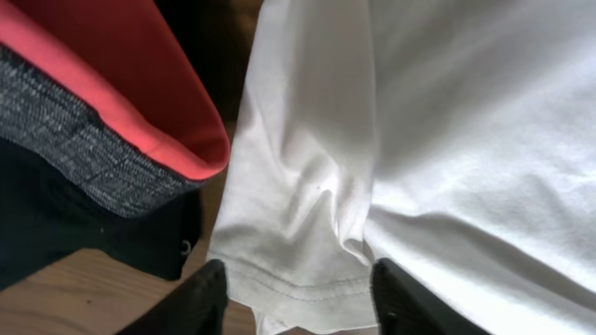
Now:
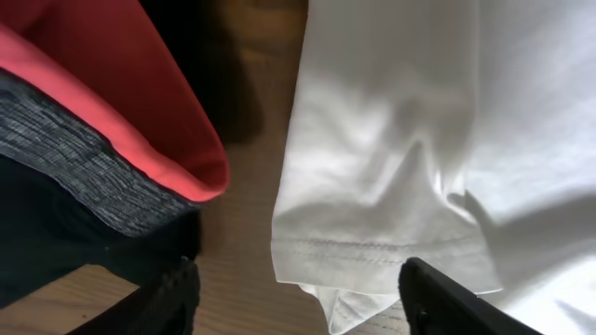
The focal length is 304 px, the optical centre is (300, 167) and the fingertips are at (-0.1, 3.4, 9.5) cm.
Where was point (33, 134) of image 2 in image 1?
[11, 103]
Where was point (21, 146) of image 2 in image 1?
[2, 118]
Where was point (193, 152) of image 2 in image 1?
[191, 127]
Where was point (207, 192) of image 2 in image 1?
[205, 169]
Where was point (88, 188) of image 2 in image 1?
[77, 165]
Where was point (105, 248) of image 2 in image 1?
[101, 231]
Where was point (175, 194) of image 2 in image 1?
[171, 171]
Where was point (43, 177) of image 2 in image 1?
[29, 153]
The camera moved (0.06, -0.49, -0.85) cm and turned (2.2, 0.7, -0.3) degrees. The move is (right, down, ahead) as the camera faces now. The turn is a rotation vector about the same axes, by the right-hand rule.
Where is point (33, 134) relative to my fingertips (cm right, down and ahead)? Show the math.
Same point in image 1: (11, 103)
Lens distortion: small
Corrected for the turn = (11, 103) rotated by (-2.2, -0.7, 0.3) degrees = (6, 113)
Parallax in x = 6 - 33 = -27 px
Pixels from centre = 6 - 300 = -294 px
Depth = (focal length * move right - pixels from centre * move ahead) / parallax = (304 * 0.06 - (-294) * (-0.85)) / (-27) = (18.24 - 249.9) / (-27) = -231.66 / (-27) = 8.6 cm
Right of the camera ≈ -7.7 cm
Down from the camera ≈ -1.0 cm
From the fingertips = (right, down, depth) - fingertips = (-7.7, -1.0, 8.6) - (-0.1, 3.4, 9.5) = (-7.6, -4.4, -0.9) cm
Would closing now pinch that exact spot? no
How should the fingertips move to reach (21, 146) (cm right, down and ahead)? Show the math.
Same point in image 1: (2, 118)
Lens distortion: small
Corrected for the turn = (2, 118) rotated by (-2.2, -0.7, 0.3) degrees = (-3, 128)
Parallax in x = -3 - 21 = -24 px
Pixels from centre = -3 - 300 = -303 px
Depth = (focal length * move right - pixels from centre * move ahead) / parallax = (304 * 0.06 - (-303) * (-0.85)) / (-24) = (18.24 - 257.55) / (-24) = -239.31 / (-24) = 10.0 cm
Right of the camera = (x - centre x) * depth / focal length = (21 - 300) * 10.0 / 304 = -9.2 cm
Down from the camera = (y - centre y) * depth / focal length = (146 - 167) * 10.0 / 304 = -0.7 cm
From the fingertips = (right, down, depth) - fingertips = (-9.2, -0.7, 10.0) - (-0.1, 3.4, 9.5) = (-9.1, -4.1, 0.5) cm
Would closing now pinch that exact spot? no
